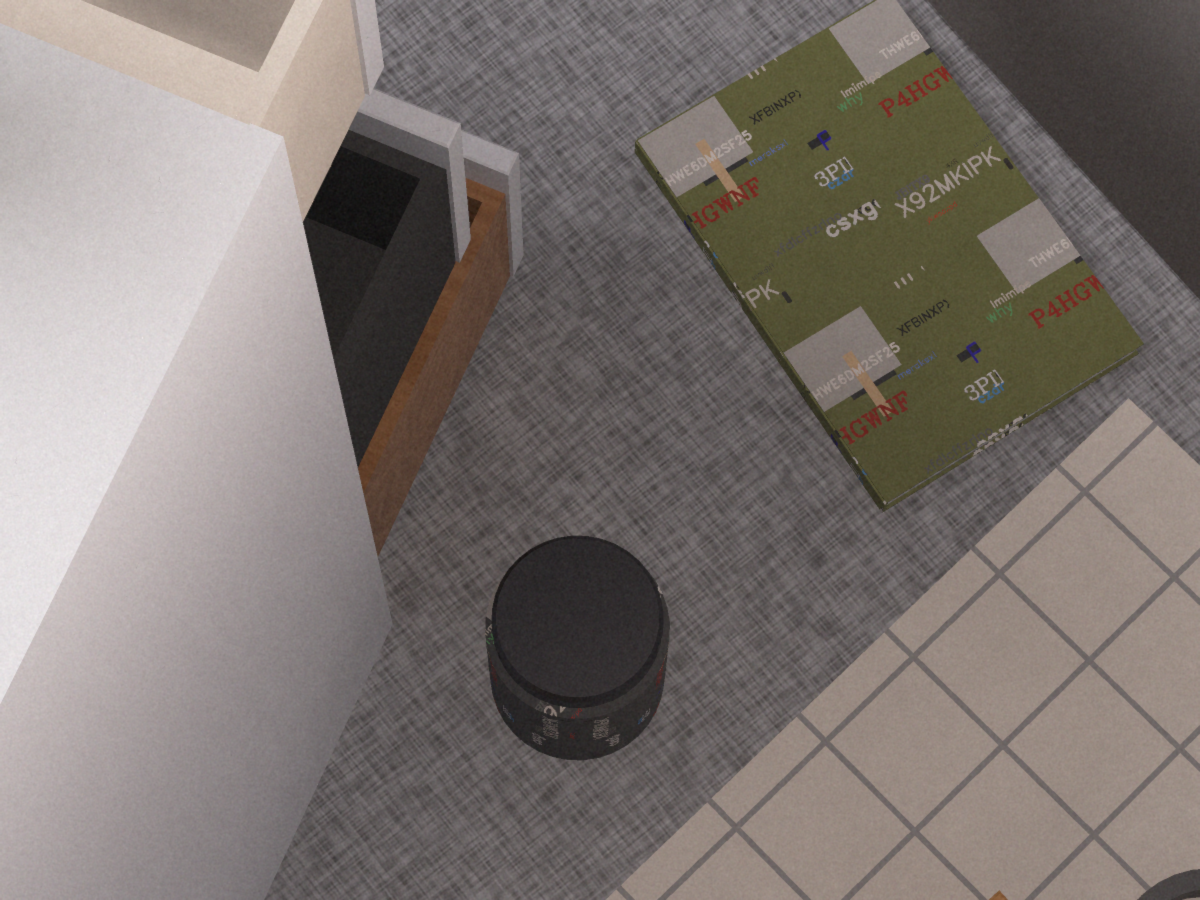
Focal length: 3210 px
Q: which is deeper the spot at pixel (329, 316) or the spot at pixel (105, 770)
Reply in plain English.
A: In terms of distance to the camera, between the spot at pixel (329, 316) and the spot at pixel (105, 770) the larger belongs to the spot at pixel (329, 316).
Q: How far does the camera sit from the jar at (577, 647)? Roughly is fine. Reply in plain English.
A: The camera's distance to the jar at (577, 647) comes out to 1.4 metres.
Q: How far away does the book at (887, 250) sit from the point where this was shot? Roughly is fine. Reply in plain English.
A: The camera sees the book at (887, 250) at a depth of 1.6 metres.
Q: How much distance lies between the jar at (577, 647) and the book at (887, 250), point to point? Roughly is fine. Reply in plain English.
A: Taking depth into account, the jar at (577, 647) and the book at (887, 250) are 0.3 metres apart.
